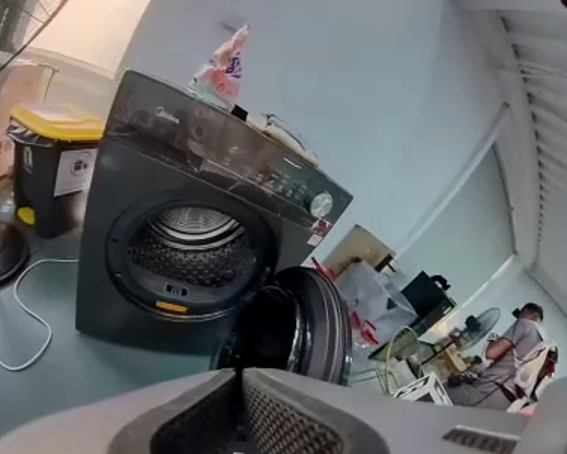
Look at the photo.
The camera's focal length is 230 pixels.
From where the picture was taken, the spot at pixel [104, 305] is about 51 cm away.
The 3D distance between the machine at [190, 236] and the spot at pixel [418, 354] comes to 406 cm.
Of the spot at pixel [297, 145] and the spot at pixel [409, 164], the one with the larger depth is the spot at pixel [409, 164].
From the lens, the machine at [190, 236] is about 63 cm away.
By my estimate, the spot at pixel [313, 89] is 112 cm from the camera.
For the spot at pixel [227, 286] versus the spot at pixel [418, 354], the deeper object is the spot at pixel [418, 354].
The spot at pixel [115, 121] is at a depth of 33 cm.
